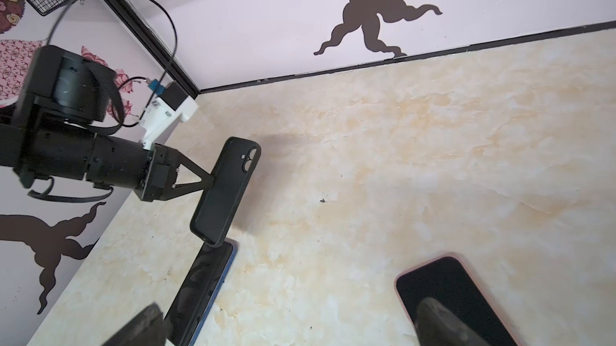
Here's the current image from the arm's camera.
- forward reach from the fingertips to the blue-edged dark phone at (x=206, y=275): 9 in.
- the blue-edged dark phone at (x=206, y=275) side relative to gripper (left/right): Left.
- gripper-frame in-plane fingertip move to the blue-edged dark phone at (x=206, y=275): Left 5 in, down 9 in.
